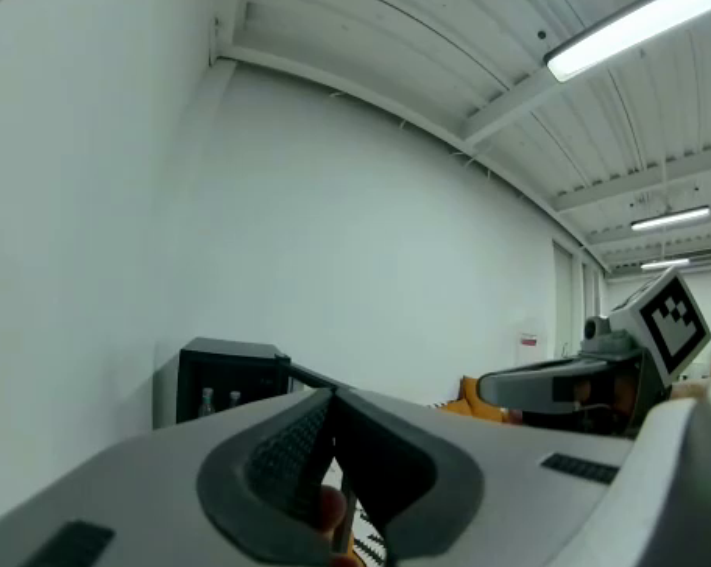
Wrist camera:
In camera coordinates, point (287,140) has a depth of 123 centimeters.
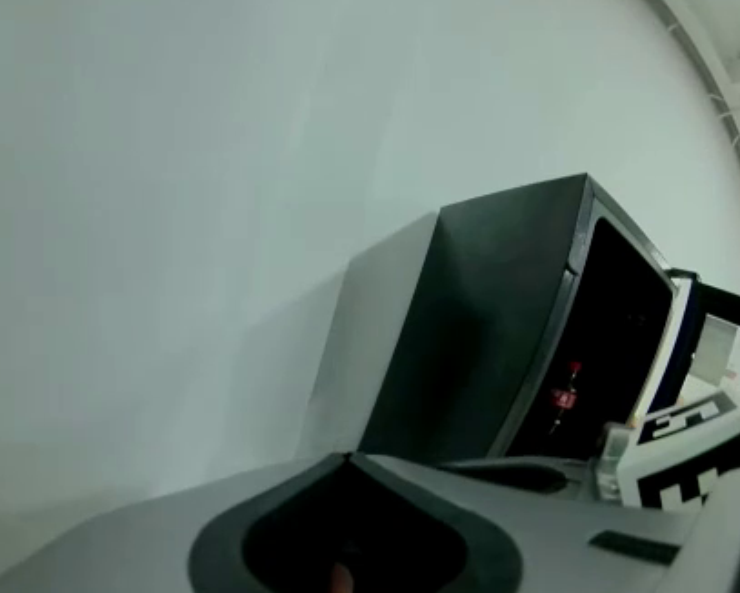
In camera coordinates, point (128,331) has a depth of 33 centimeters.
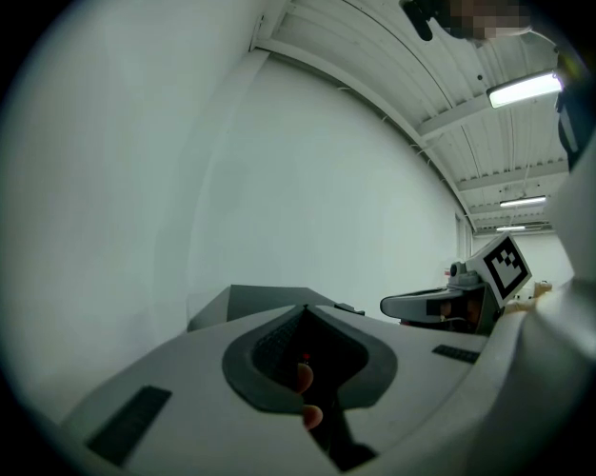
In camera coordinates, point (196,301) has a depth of 54 centimeters.
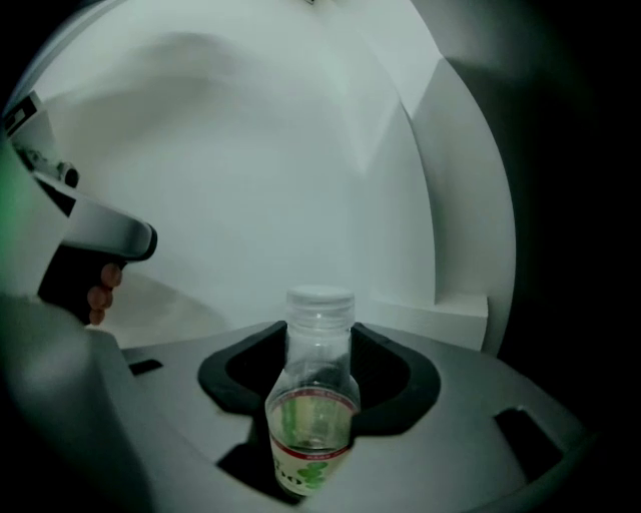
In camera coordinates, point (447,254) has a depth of 28 centimeters.
